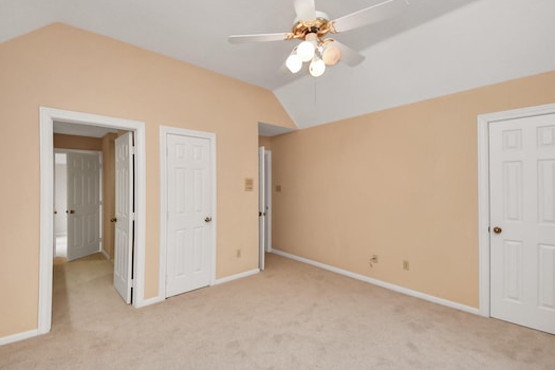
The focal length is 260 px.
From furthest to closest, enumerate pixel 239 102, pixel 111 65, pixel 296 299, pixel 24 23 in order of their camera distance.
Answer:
pixel 239 102 > pixel 296 299 > pixel 111 65 > pixel 24 23

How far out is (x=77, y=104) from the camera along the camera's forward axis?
2.44 m

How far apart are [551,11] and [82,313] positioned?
500 cm

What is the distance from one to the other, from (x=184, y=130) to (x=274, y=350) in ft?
8.44

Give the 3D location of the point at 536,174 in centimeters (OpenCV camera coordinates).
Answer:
(244, -10, 271)

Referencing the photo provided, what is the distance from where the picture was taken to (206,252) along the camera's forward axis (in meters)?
3.52

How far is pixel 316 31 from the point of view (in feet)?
5.86

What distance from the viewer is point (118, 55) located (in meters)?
2.69

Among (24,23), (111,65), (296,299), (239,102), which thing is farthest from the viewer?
(239,102)

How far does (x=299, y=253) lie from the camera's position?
16.2ft

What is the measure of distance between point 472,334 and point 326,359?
147cm

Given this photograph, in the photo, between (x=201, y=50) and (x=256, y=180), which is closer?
(x=201, y=50)

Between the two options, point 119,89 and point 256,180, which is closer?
point 119,89

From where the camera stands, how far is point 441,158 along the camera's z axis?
325 centimetres

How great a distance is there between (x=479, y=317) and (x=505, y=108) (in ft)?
7.08

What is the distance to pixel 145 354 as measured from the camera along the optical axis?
2114 millimetres

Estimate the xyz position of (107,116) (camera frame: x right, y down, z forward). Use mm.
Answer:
(-1811, -725, 2614)

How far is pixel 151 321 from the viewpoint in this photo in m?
2.61

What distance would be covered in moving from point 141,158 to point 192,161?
65 centimetres

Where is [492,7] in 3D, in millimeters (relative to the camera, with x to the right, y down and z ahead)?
(1723, -1441, 2231)

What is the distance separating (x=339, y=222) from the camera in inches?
169

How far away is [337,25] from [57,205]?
8.22 meters

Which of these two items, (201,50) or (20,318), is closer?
(20,318)
